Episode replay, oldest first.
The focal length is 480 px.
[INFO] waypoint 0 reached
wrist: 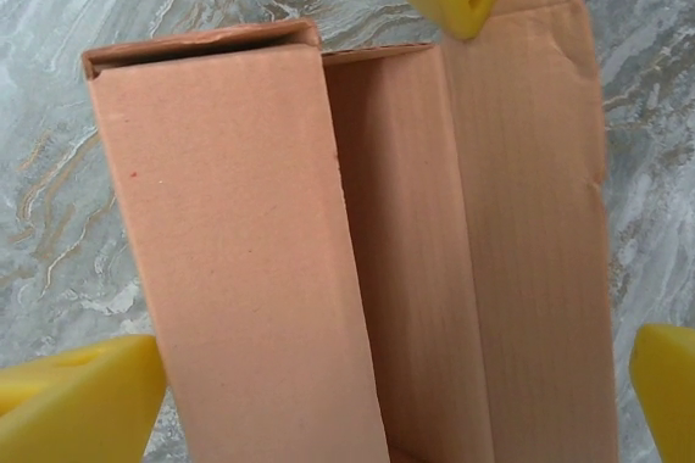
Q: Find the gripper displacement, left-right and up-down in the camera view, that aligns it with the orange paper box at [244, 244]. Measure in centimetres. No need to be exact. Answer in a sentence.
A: The offset is 3 cm to the left and 2 cm up.
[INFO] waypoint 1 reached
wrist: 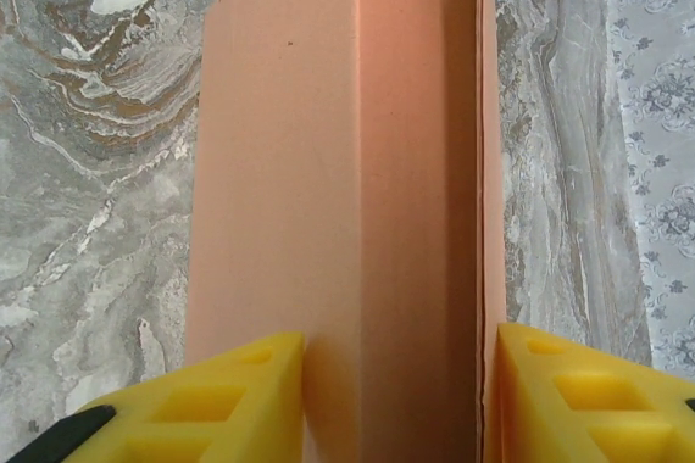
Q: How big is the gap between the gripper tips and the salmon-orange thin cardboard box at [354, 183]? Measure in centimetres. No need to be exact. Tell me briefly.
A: My estimate: 3 cm.
